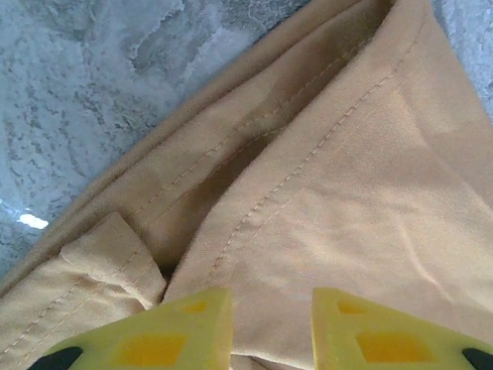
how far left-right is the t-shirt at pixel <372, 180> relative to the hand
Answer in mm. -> right by 29 mm
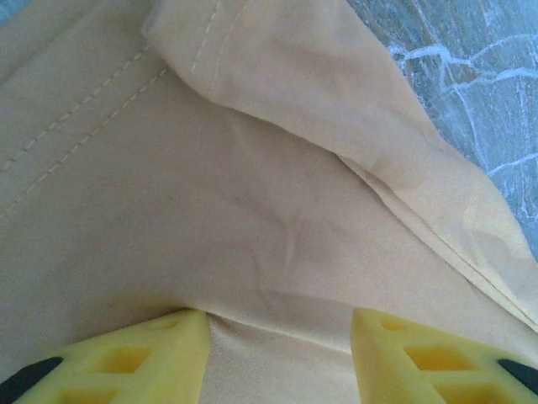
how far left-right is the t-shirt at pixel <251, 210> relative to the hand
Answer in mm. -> left by 8 mm
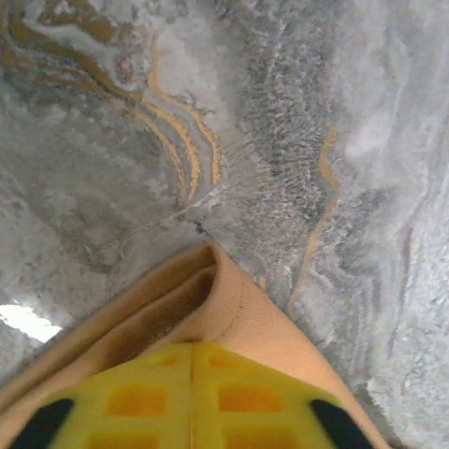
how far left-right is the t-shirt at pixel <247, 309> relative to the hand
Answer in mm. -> right by 14 mm
